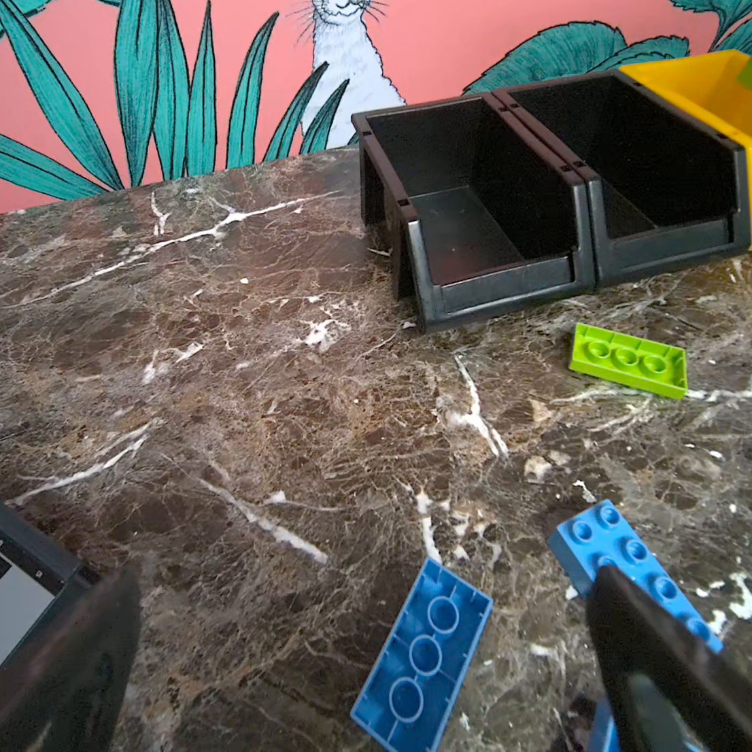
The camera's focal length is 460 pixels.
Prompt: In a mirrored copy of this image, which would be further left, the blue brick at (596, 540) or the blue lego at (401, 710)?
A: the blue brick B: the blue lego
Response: A

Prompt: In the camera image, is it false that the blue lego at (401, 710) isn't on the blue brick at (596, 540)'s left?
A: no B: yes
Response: B

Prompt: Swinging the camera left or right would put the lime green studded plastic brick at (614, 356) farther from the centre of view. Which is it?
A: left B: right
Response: A

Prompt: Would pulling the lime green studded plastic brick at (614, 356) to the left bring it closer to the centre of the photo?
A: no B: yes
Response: B

